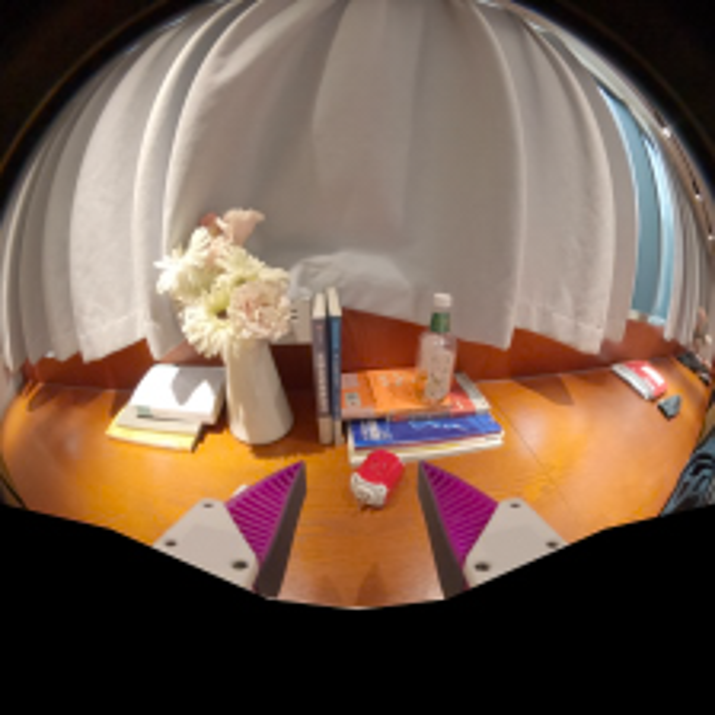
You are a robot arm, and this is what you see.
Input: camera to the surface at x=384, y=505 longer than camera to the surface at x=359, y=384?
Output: Nope.
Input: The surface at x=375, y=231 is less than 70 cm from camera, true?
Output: Yep.
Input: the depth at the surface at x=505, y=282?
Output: ~42.1 cm.
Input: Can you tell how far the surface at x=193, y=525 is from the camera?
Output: ~7.4 cm.
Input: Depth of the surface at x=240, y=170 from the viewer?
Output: ~39.3 cm.
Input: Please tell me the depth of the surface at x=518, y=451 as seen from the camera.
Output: ~44.8 cm.
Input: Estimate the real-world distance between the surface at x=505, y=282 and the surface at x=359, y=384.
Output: ~34.6 cm.
